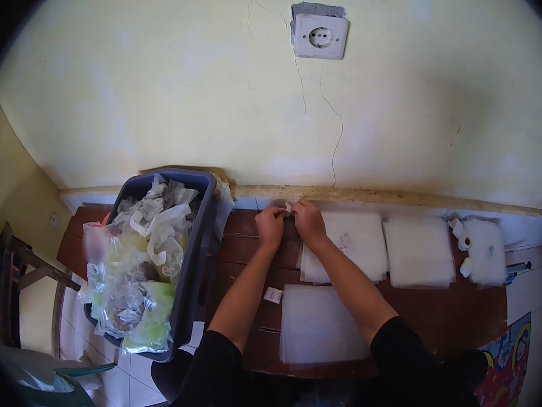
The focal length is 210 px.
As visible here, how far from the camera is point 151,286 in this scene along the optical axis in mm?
360

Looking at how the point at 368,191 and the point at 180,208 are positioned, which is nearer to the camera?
the point at 180,208

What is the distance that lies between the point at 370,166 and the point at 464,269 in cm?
43.4

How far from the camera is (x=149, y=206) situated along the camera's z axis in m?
0.49

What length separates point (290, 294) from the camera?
46.4cm

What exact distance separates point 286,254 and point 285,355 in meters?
0.26

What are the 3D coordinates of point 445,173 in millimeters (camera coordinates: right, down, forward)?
(454, -85, 399)

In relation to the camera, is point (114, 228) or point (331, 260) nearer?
point (331, 260)

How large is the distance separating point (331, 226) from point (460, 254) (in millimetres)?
437

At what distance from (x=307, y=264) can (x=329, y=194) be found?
195 millimetres

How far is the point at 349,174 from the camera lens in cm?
50.9

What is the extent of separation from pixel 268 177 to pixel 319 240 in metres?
0.23

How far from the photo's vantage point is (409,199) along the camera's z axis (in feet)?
1.65

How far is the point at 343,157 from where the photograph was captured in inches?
18.19

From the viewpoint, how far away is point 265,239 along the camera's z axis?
0.48 m

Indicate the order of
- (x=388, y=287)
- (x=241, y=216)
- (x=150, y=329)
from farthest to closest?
1. (x=241, y=216)
2. (x=388, y=287)
3. (x=150, y=329)

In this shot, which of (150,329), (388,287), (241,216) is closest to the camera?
(150,329)

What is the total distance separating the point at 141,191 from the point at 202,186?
0.718 ft

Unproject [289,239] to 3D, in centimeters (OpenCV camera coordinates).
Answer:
(4.9, 9.8, 56.3)

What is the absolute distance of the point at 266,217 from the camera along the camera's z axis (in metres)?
0.51

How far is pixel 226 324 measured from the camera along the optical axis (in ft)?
1.02

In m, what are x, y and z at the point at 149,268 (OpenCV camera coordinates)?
(-0.277, 0.143, 0.395)

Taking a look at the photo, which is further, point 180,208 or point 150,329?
point 180,208
